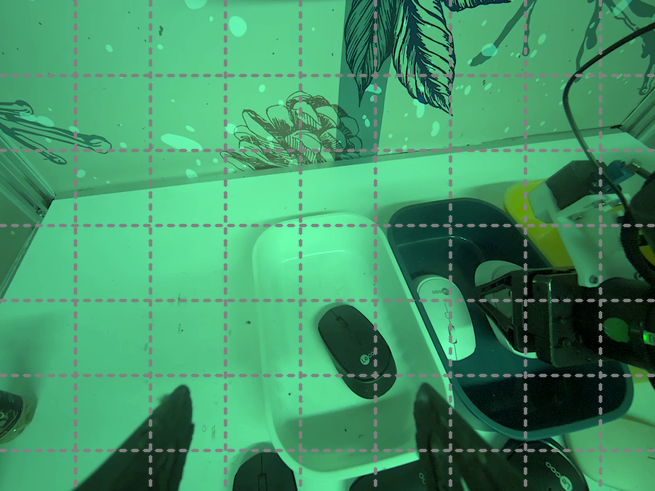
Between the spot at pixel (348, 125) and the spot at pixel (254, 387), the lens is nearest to the spot at pixel (254, 387).
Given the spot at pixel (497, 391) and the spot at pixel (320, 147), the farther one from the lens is the spot at pixel (320, 147).
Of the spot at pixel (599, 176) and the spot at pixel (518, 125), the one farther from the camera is the spot at pixel (518, 125).
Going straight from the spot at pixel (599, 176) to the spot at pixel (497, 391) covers 21cm.
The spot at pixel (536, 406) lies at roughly 31cm from the camera.
